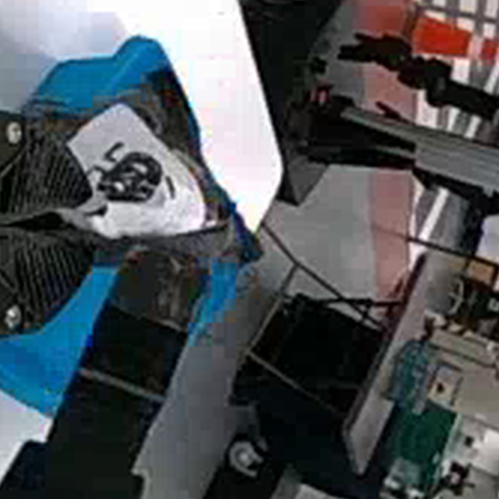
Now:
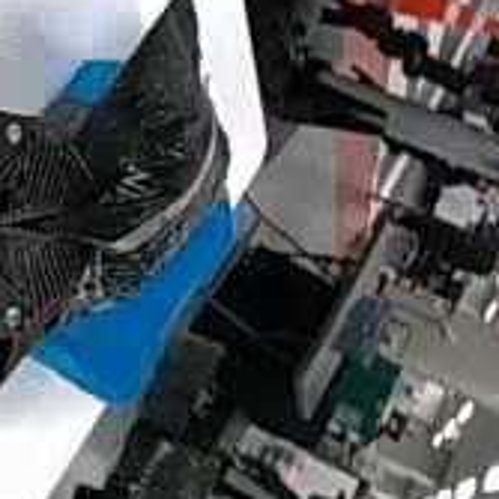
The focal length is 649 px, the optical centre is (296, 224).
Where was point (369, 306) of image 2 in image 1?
[415, 350]
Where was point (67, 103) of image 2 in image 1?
[37, 104]
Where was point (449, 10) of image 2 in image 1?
[473, 43]
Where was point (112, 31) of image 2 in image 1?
[86, 35]
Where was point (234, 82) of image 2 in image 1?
[238, 97]
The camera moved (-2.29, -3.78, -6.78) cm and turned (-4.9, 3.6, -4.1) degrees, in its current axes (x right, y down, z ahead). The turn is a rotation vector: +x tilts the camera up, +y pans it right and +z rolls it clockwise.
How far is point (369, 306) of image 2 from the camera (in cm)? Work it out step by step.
In image 1: (415, 350)
Lens distortion: small
Without the rotation = (415, 350) rotated by (4.9, -3.6, 4.1) degrees = (365, 299)
Parallax in y = 299 - 306 = -7 px, too small to triangulate
Depth by eye: about 281.8 cm
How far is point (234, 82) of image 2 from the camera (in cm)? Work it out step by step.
In image 1: (238, 97)
Lens distortion: small
Without the rotation = (238, 97) rotated by (4.9, -3.6, 4.1) degrees = (206, 32)
Parallax in y = 32 - 82 = -50 px
Pixels from centre = 32 - 224 = -192 px
Depth = (focal length * move down - pixels from centre * move ahead) / parallax = (649 * (-3.78) - (-192) * (-6.78)) / (-50) = (-2453.22 - 1301.76) / (-50) = -3754.98 / (-50) = 75.1 cm
